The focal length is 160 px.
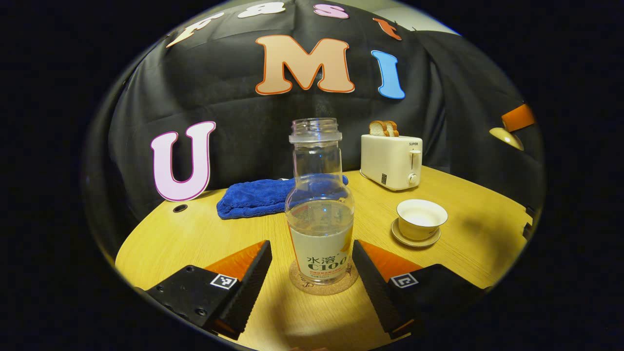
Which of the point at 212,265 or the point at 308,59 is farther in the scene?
the point at 308,59

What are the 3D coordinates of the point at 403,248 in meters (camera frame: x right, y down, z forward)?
(0.135, 0.119, 0.179)

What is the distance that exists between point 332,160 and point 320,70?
501mm

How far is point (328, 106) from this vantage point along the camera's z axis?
1.531 ft

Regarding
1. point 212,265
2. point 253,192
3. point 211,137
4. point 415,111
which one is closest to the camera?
point 212,265

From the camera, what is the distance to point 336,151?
101 millimetres

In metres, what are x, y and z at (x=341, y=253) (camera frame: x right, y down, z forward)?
(0.025, 0.073, 0.117)

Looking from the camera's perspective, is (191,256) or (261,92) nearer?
(191,256)

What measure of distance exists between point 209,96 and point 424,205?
0.64 meters

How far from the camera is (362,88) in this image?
0.47 metres

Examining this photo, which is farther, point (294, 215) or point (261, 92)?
point (261, 92)

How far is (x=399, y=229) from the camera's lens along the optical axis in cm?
19.7

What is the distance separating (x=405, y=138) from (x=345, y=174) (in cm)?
26.7

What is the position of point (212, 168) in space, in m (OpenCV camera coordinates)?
(-0.333, -0.036, 0.446)

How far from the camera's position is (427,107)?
1.715 ft

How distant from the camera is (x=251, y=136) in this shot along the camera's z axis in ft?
1.46

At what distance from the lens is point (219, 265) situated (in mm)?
84

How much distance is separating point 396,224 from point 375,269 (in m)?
0.16

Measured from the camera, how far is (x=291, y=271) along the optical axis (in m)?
0.16

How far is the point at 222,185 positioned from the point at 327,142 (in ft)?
1.65

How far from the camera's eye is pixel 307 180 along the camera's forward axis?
104 mm

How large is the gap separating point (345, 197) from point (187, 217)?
1.266 feet

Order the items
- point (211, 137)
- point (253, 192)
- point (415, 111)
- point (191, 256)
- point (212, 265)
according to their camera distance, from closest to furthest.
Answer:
point (212, 265)
point (191, 256)
point (253, 192)
point (211, 137)
point (415, 111)
